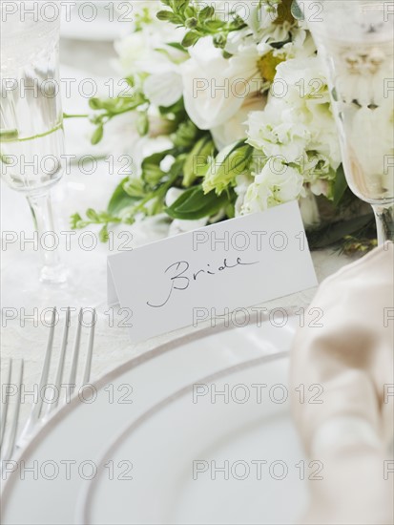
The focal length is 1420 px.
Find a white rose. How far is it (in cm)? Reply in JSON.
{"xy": [217, 83], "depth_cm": 67.5}
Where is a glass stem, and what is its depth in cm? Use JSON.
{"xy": [46, 240], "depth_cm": 69.8}
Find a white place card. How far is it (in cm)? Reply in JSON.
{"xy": [211, 270], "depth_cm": 64.0}
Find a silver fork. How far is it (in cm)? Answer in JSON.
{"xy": [56, 401], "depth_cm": 57.9}
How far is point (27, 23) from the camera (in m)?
0.633
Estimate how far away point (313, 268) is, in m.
0.654
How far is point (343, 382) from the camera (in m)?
0.492
